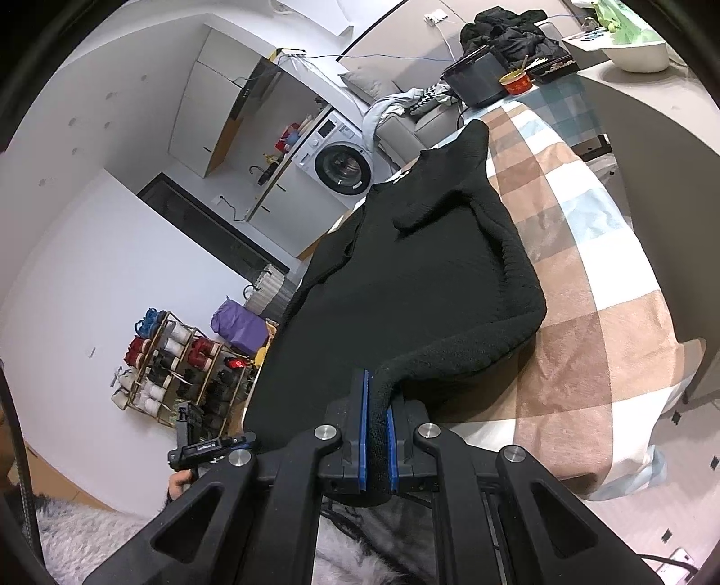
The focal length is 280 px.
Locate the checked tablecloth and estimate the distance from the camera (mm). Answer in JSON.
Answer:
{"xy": [599, 315], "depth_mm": 142}

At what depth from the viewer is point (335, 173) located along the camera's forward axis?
7.259 feet

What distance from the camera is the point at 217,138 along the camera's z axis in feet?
7.459

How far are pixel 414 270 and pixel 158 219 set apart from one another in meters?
2.527

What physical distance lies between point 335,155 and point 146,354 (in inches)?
82.39

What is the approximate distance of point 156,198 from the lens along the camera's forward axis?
2383 millimetres

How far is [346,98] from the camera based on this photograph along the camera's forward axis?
163.1 cm

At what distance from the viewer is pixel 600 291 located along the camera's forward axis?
0.482 feet

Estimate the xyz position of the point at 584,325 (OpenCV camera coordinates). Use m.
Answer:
(0.149, 0.011, 0.149)

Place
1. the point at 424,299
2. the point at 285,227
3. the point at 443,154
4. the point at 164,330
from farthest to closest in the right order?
1. the point at 285,227
2. the point at 164,330
3. the point at 443,154
4. the point at 424,299

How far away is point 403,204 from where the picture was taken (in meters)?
0.504

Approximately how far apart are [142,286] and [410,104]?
7.904 feet

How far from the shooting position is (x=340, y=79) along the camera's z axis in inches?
64.37

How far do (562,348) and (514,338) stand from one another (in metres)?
0.052

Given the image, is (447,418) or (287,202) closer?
(447,418)

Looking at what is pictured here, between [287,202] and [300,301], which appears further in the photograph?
[287,202]

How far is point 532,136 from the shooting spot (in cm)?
31.3

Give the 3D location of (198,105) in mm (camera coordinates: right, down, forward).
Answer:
(-1884, -2226, 1895)
